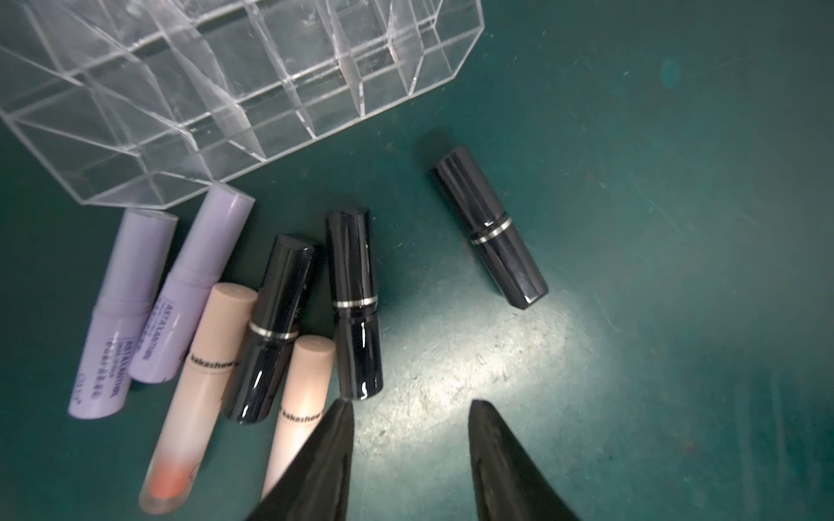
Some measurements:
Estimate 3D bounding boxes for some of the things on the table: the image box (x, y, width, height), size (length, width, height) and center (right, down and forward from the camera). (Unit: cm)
black lipstick tube: [432, 145, 116, 164]; [7.2, 1.9, 2.0]; [3.2, -1.4, 13.6] cm

